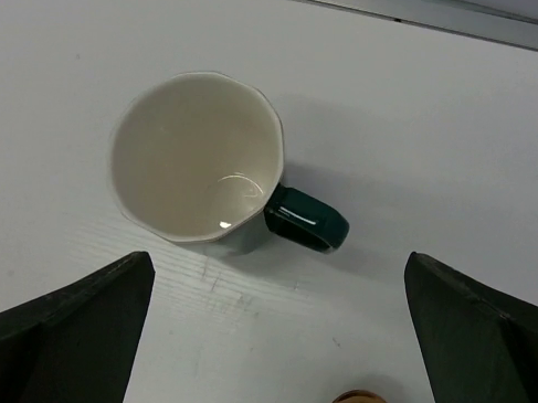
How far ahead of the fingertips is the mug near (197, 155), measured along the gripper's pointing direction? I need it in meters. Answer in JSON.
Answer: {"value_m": 0.082}
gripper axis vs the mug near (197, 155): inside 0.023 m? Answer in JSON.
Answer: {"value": false}
